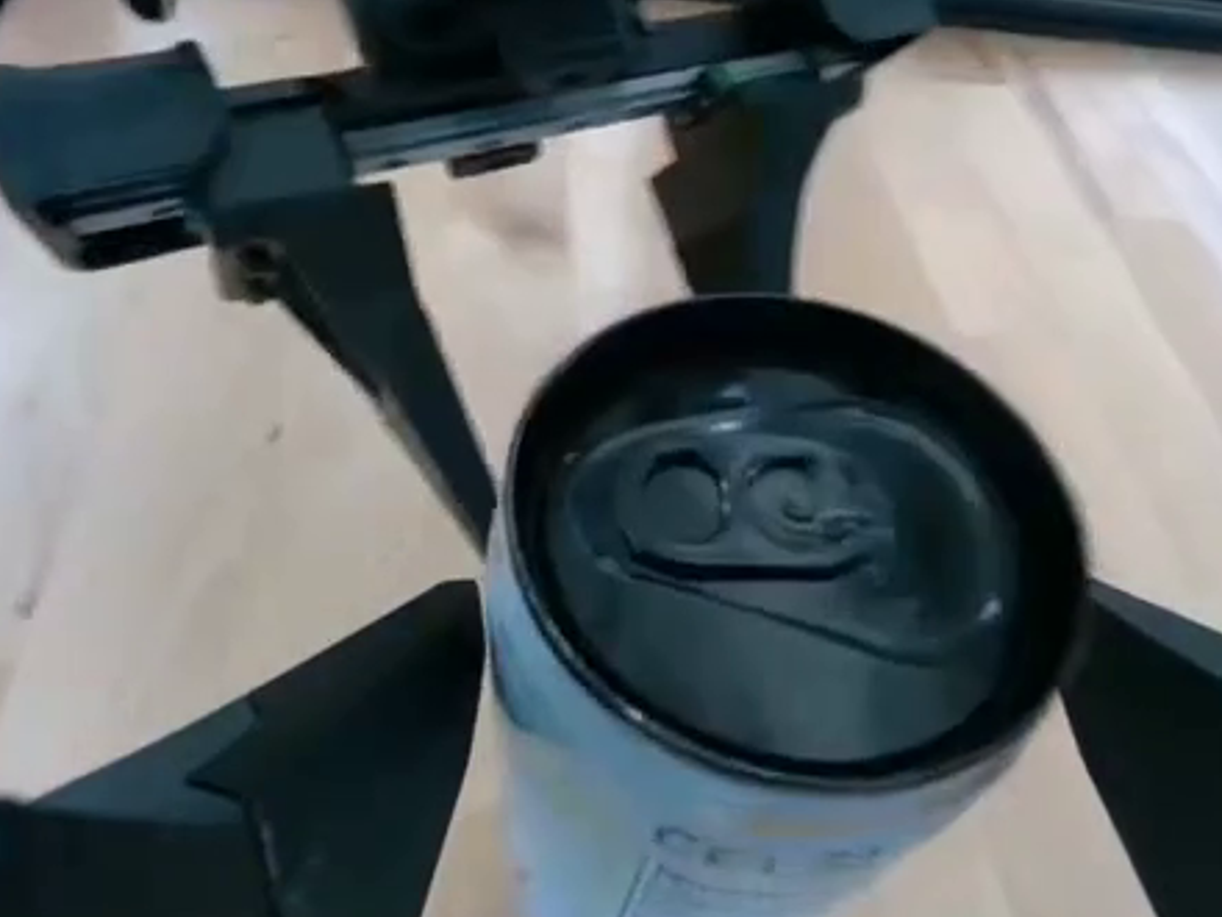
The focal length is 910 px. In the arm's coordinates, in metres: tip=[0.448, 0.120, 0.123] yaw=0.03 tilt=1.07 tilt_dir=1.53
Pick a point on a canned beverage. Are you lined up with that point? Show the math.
Canned beverage: at (787, 559)
Where the gripper would land if it went straight down: (769, 629)
Error right in the picture ~ -0.003 m
Error up in the picture ~ -0.004 m
Picture right, in the arm's axes = (cos(yaw), sin(yaw)) = (cos(0.03), sin(0.03)) = (1.000, 0.030)
Picture up, in the arm's axes = (-sin(yaw), cos(yaw)) = (-0.030, 1.000)
Move = error right * picture right + error up * picture up = -0.003 * (1.000, 0.030) + (-0.004) * (-0.030, 1.000) = (-0.003, -0.004) m
Target = tip + move = (0.448, 0.120) + (-0.003, -0.004) = (0.445, 0.116) m
Length of the move = sqrt((-0.003)**2 + (-0.004)**2) = 0.005 m
Lined up (within 0.02 m)? 0.005 < 0.02, so yes
